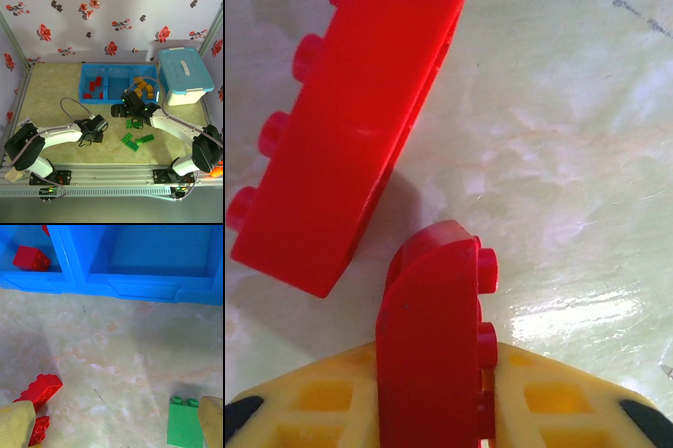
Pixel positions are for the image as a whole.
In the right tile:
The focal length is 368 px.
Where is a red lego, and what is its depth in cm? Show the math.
Pixel: (432, 321)
Edges: (375, 333), (495, 334)
Span in pixels = √((495 − 375)² + (334 − 333)²) = 120 px
Actual span ≈ 2.5 cm
Distance from the camera = focal length × actual span ÷ span in pixels = 368 × 2.5 ÷ 120 = 7.7 cm
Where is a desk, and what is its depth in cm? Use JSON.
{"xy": [602, 186], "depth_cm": 10.2}
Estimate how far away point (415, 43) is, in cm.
6.5
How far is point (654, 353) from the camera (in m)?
0.109
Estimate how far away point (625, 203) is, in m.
0.103
